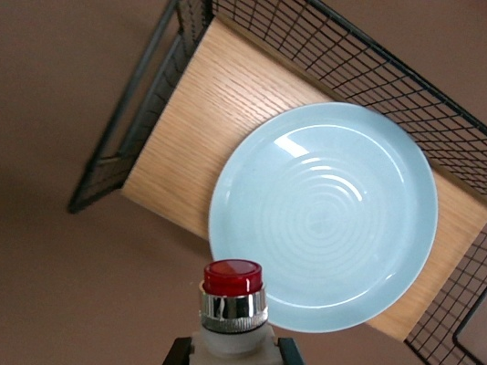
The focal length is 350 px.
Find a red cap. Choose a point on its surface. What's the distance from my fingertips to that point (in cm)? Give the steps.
Where the fingertips would meet: pixel (237, 356), depth ≈ 16.4 cm
Red cap: pixel (226, 277), depth ≈ 13.3 cm
Ahead = object depth - fingertip depth = 13.3 - 16.4 = -3.1 cm
Right of the fingertips ≈ -0.2 cm
Down from the fingertips ≈ -4.2 cm
Total distance = √(ahead² + right² + down²) = √((-3.1)² + (-0.2)² + (-4.2)²) = 5.2 cm
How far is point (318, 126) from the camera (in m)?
0.269
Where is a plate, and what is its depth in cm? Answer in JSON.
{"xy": [324, 198], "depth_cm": 28.8}
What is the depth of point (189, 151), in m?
0.270
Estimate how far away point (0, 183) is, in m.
0.407
